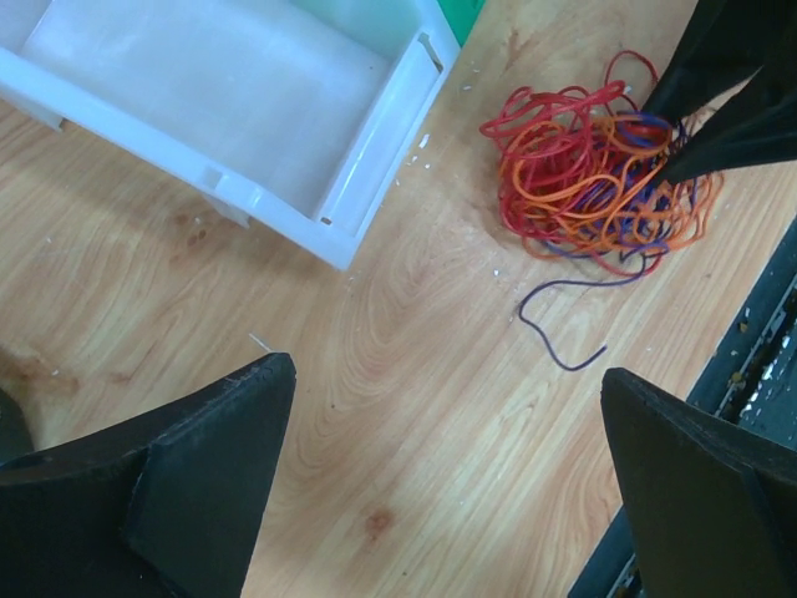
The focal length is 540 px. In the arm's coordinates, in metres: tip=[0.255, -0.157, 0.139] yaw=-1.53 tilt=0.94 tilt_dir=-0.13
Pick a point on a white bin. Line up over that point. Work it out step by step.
White bin: pixel (268, 94)
Spot straight below the gripper: (392, 352)
Offset right in the picture ≈ -0.065 m
Offset up in the picture ≈ 0.126 m
Picture right, in the arm's axes = (cos(yaw), sin(yaw)) = (cos(-1.53), sin(-1.53)) = (0.041, -0.999)
Picture up, in the arm's axes = (-sin(yaw), cos(yaw)) = (0.999, 0.041)
Move = offset right * picture right + offset up * picture up = -0.065 * (0.041, -0.999) + 0.126 * (0.999, 0.041) = (0.123, 0.070) m
Goal = tip + move = (0.255, -0.157) + (0.123, 0.070) = (0.378, -0.087) m
Distance to move = sqrt(0.123^2 + 0.070^2) = 0.142 m
Lined up before moving (within 0.02 m)? 0.142 >= 0.02, so no
